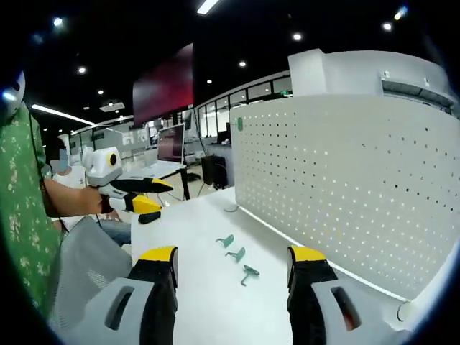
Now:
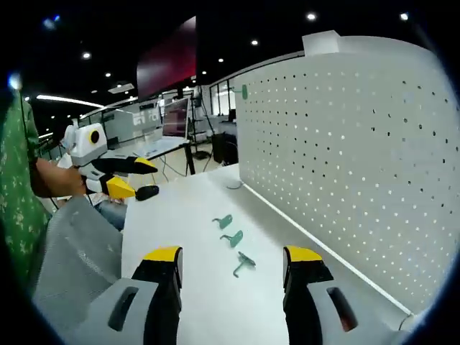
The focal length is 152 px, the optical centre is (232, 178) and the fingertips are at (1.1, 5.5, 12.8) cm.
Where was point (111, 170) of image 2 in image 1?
[130, 190]
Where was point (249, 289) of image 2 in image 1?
[254, 297]
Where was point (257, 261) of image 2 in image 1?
[261, 271]
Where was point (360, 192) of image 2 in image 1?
[352, 212]
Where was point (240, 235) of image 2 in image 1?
[243, 251]
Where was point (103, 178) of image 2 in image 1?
[128, 196]
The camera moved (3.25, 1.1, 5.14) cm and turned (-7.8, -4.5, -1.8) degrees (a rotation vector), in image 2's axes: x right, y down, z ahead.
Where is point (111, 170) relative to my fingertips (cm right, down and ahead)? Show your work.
Same point in image 1: (130, 190)
Lens distortion: too large to triangulate
Depth by eye ≈ 21.7 cm
Right of the camera ≈ -22.7 cm
Down from the camera ≈ -1.4 cm
Offset = (right, down, depth) - fingertips = (-22.7, -1.4, 21.7) - (1.1, 5.5, 12.8) = (-23.8, -6.9, 8.9) cm
Is that point where the fingertips would close? no
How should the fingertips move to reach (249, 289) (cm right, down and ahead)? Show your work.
Same point in image 1: (254, 297)
Lens distortion: too large to triangulate
Depth by eye ≈ 20.8 cm
Right of the camera ≈ 2.8 cm
Down from the camera ≈ 19.1 cm
Offset = (right, down, depth) - fingertips = (2.8, 19.1, 20.8) - (1.1, 5.5, 12.8) = (1.7, 13.6, 8.0) cm
Is that point where the fingertips would close? no
